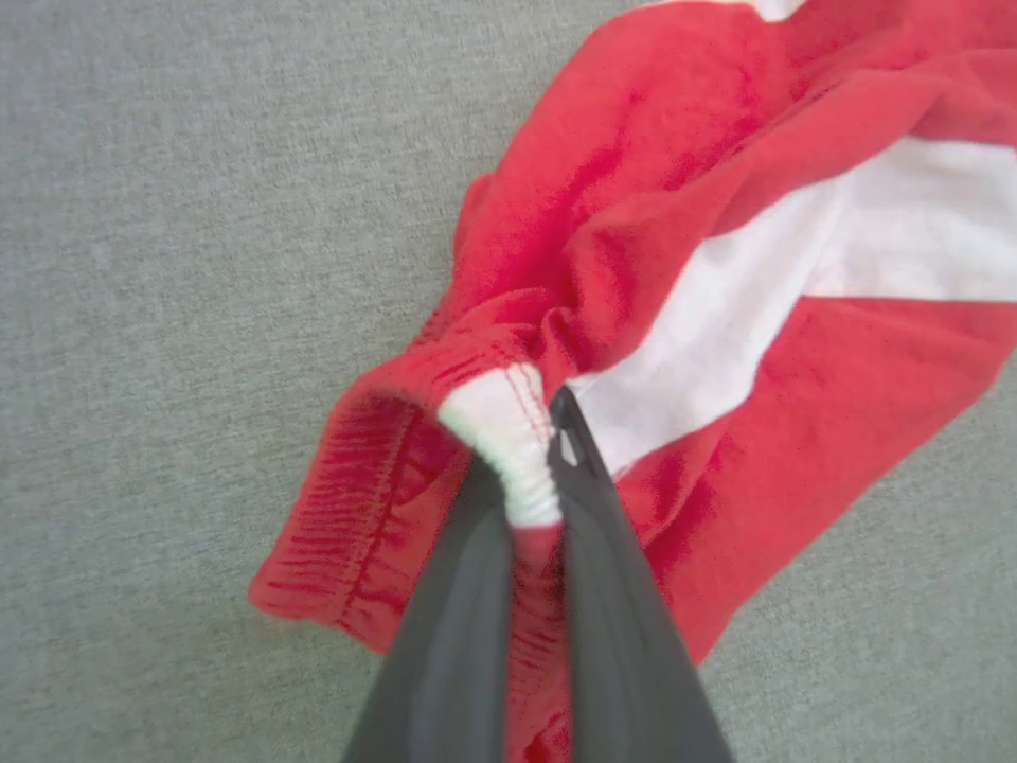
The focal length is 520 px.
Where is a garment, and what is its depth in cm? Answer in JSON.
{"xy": [794, 208], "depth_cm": 10.9}
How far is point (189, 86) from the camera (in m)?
0.141
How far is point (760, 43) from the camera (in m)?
0.145
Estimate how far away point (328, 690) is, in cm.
12.4
